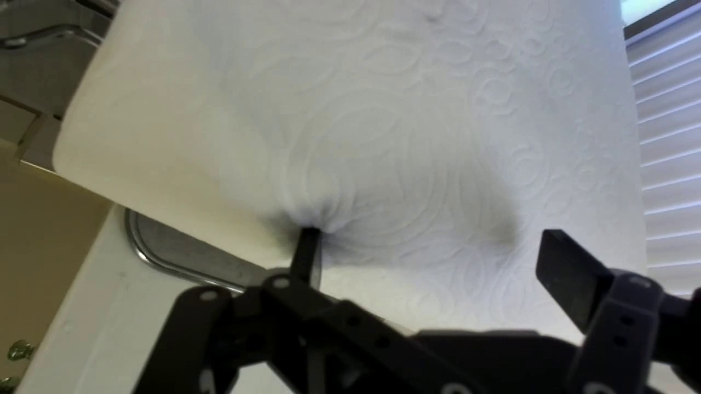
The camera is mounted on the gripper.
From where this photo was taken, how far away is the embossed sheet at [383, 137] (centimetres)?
15 centimeters.
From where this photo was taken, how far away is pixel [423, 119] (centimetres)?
15 centimeters.
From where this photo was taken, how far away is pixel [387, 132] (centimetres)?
15 centimeters.
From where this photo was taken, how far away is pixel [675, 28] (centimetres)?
34 centimeters.
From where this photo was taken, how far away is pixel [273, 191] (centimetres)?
14 centimeters.
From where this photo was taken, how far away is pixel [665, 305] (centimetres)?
11 centimeters.
